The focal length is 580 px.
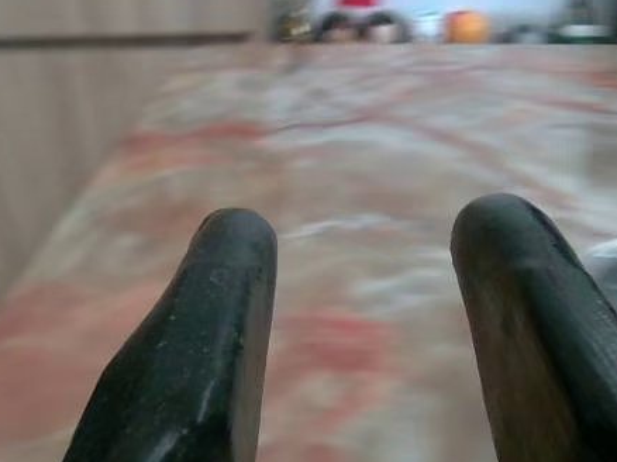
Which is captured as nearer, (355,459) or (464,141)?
(355,459)

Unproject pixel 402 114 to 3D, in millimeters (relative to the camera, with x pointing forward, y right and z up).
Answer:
(538, 90, 112)

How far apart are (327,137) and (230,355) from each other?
1.435 feet

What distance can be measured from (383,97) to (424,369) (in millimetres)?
395

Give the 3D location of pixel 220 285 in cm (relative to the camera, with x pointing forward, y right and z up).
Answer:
(7.4, -1.1, -0.7)

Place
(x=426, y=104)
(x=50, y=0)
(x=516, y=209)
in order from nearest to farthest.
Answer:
1. (x=516, y=209)
2. (x=426, y=104)
3. (x=50, y=0)

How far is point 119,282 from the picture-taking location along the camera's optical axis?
1.008ft

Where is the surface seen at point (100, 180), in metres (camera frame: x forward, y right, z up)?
(0.420, -0.152, 0.037)

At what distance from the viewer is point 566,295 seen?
0.070m

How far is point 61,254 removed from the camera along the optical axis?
1.091 ft

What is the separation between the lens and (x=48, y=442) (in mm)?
218

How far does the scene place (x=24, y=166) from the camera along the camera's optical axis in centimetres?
101.3

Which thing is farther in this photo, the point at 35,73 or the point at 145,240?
the point at 35,73

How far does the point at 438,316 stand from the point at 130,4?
0.793 meters

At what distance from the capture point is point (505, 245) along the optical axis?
3.40 inches

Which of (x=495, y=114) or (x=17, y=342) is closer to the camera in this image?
(x=17, y=342)

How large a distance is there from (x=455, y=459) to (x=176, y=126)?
1.322ft

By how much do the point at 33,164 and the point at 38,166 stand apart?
0.010 metres

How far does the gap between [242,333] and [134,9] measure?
92.5 cm

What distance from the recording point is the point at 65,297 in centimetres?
29.6

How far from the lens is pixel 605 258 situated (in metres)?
0.268

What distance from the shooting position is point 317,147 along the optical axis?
0.471 metres

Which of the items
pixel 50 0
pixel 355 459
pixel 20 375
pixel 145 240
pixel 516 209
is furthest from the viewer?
pixel 50 0
